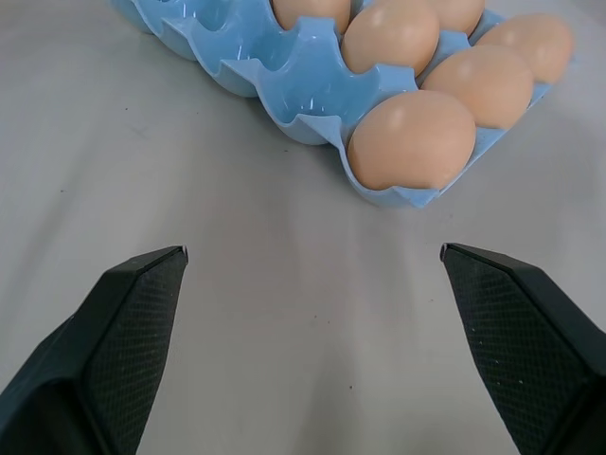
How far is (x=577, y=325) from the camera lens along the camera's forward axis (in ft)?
0.20

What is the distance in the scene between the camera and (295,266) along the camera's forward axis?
0.492 feet

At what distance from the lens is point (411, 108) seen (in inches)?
5.86

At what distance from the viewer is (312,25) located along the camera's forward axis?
0.17 metres

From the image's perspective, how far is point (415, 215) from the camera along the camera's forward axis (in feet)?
0.54

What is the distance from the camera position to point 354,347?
0.13 meters

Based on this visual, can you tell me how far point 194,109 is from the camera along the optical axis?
0.20 m

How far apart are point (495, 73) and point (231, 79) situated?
12.0cm

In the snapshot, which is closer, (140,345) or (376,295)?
(140,345)

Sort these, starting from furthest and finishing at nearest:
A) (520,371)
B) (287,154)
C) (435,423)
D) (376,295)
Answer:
(287,154), (376,295), (435,423), (520,371)

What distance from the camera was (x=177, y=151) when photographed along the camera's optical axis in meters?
0.18

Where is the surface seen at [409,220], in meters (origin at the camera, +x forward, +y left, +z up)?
(0.164, -0.049, 0.003)

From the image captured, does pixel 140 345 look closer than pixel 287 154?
Yes

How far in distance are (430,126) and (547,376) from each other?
10.5 centimetres

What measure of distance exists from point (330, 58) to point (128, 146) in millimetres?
106

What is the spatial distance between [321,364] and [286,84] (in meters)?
0.12

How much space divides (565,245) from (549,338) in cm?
12.3

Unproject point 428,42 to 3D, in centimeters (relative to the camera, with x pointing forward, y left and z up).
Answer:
(17.6, -6.2, 8.8)

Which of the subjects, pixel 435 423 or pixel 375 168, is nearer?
pixel 435 423

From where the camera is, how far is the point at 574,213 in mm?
171

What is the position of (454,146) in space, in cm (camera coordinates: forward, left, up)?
(14.6, -6.1, 3.1)

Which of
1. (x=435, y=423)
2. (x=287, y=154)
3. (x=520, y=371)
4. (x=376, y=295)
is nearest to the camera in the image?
(x=520, y=371)

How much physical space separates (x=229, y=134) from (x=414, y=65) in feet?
0.32
